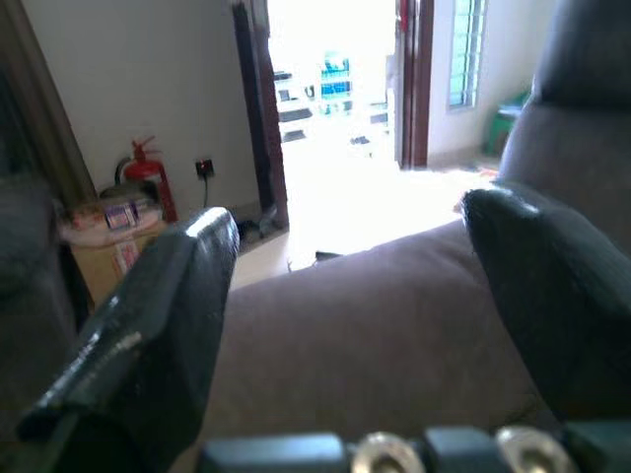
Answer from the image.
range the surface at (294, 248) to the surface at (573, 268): 948 mm
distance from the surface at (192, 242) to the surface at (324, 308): 386 mm
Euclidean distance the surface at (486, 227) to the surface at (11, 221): 975 mm
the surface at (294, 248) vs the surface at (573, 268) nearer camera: the surface at (573, 268)
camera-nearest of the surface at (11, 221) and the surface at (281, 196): the surface at (11, 221)
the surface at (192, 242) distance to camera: 73 mm
